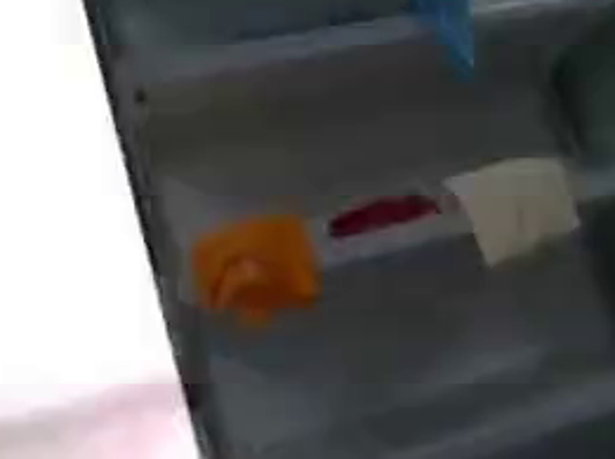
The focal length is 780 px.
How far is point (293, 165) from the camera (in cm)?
159.9
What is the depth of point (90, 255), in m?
1.670
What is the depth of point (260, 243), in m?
1.180
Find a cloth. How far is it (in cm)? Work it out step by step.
Position in the image: (517, 201)
Endpoints: (500, 163), (534, 248)
Size in pixels = √((534 − 500)² + (248 − 163)²) = 92 px
Actual size ≈ 15.4 cm
Distance = focal length × actual size / size in pixels = 780 × 15.4 / 92 = 130.6 cm
